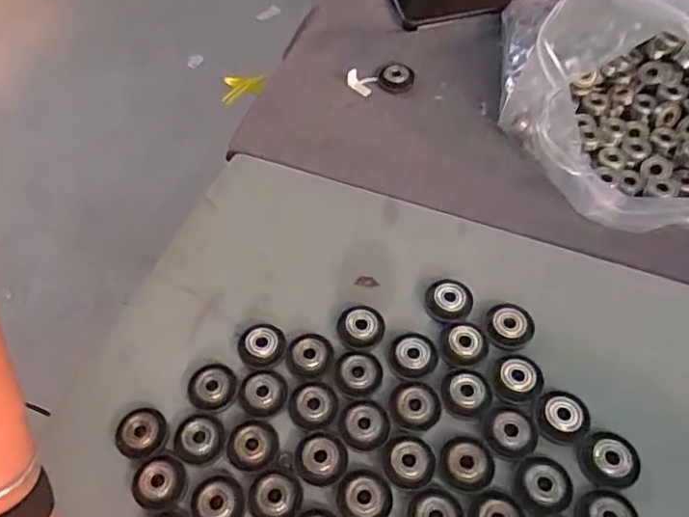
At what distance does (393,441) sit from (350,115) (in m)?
0.291

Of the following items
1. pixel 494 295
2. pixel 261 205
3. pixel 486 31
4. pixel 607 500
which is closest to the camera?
pixel 607 500

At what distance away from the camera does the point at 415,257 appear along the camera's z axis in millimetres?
452

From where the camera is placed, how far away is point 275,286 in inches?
17.39

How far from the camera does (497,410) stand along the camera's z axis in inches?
14.96

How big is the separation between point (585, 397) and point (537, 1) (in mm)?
354

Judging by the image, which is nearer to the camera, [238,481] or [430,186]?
[238,481]

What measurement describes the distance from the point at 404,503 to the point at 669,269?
0.807ft

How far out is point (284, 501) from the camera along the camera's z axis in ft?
1.158

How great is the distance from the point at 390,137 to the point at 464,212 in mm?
96

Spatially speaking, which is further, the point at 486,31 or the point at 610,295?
the point at 486,31

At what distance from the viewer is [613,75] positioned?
507 mm

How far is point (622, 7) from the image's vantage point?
398mm

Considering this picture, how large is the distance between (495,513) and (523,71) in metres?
0.341

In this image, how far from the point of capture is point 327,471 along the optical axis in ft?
1.181

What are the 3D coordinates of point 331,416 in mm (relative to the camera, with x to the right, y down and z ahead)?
(-8, 98, 378)

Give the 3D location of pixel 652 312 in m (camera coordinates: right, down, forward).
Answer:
(0.204, 0.035, 0.414)

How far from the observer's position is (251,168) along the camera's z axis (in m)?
0.513

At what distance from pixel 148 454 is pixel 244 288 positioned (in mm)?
133

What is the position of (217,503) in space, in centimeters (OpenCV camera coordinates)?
(-7.5, 14.3, 35.1)

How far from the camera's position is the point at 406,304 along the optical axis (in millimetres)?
427

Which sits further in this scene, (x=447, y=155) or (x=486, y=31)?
(x=486, y=31)

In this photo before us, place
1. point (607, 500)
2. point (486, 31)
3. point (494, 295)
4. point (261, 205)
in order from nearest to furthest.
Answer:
point (607, 500), point (494, 295), point (261, 205), point (486, 31)
